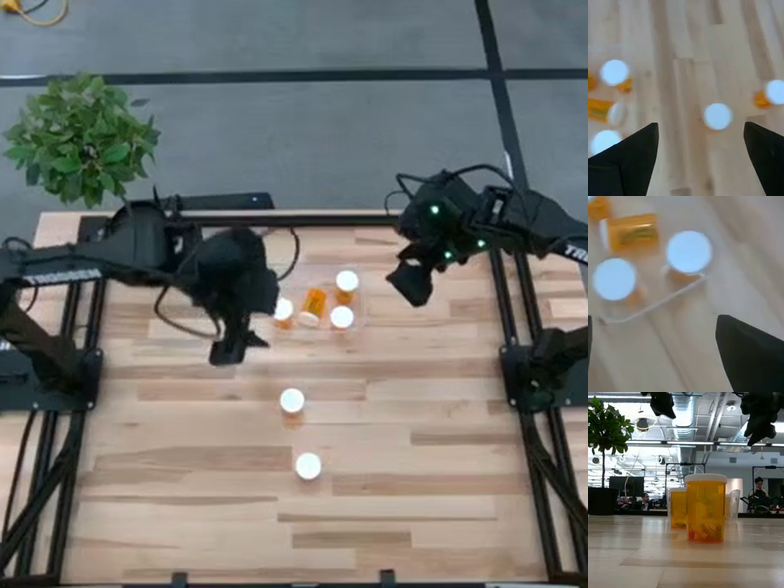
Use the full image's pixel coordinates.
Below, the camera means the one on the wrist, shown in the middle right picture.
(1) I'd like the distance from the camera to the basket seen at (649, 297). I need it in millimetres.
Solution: 341
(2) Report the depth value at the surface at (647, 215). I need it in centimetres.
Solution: 32.1
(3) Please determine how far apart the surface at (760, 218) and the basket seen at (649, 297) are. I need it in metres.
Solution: 0.172
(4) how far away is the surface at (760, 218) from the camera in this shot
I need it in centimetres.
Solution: 36.2
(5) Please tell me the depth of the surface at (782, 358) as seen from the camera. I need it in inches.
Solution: 3.0
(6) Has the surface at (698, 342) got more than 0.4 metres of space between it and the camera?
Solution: No.
